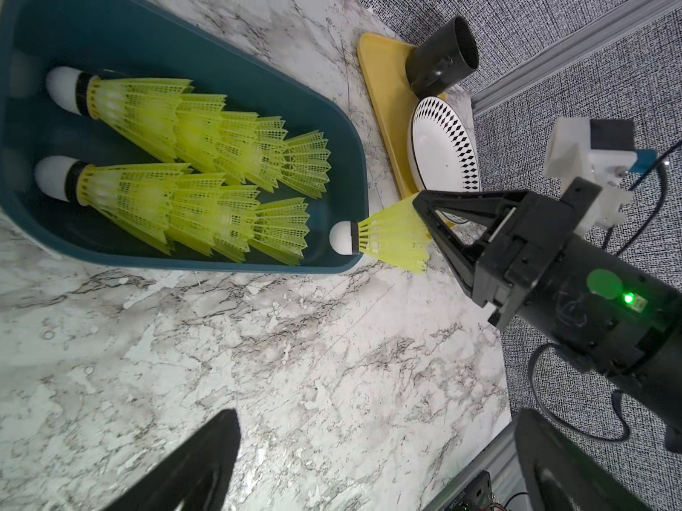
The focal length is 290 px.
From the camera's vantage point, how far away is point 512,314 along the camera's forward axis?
0.146 m

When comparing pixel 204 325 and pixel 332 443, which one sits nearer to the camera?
pixel 204 325

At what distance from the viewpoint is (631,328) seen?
0.111 metres

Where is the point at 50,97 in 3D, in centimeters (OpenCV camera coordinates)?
(-19.0, -9.8, 21.4)

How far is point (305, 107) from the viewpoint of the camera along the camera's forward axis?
0.941 feet

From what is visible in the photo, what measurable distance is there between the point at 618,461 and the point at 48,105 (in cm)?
89.1

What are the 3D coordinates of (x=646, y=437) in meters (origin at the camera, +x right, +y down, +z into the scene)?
(0.551, 0.306, 0.449)

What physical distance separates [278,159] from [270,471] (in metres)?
0.265

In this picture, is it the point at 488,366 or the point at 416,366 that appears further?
the point at 488,366

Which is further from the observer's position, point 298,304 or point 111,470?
point 298,304

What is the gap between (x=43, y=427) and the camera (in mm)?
195

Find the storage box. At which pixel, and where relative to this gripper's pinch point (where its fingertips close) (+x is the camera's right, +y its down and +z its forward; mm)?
(154, 40), offset (-141, -195, 129)

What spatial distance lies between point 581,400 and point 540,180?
442mm

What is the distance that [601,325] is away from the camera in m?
0.117

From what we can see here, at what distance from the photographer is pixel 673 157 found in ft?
1.429

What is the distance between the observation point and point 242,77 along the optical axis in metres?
0.253

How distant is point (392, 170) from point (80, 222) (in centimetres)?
34.9

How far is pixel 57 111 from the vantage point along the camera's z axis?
8.63 inches
